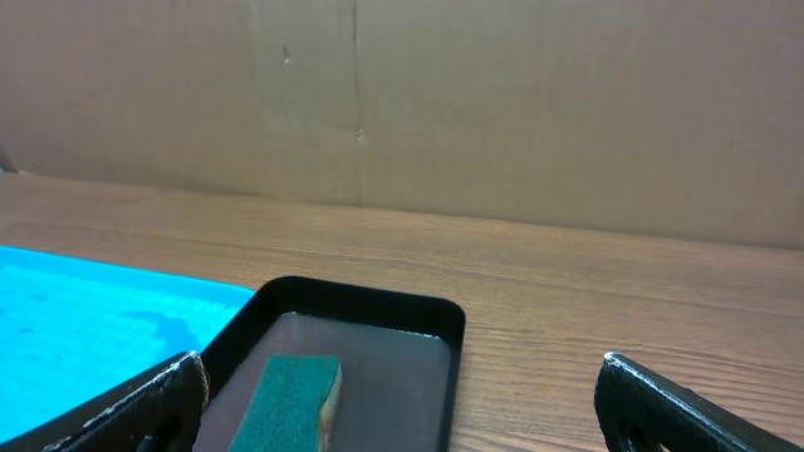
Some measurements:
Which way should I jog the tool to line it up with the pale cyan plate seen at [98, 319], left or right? left
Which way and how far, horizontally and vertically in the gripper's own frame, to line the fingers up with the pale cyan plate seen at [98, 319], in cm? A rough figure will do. Shift 29 centimeters to the left and 17 centimeters down.
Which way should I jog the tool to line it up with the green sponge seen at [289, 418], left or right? left
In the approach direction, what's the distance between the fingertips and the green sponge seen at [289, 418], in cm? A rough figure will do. About 11 centimeters, forward only.
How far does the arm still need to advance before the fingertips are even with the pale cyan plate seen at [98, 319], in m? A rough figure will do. Something like 0.24 meters.
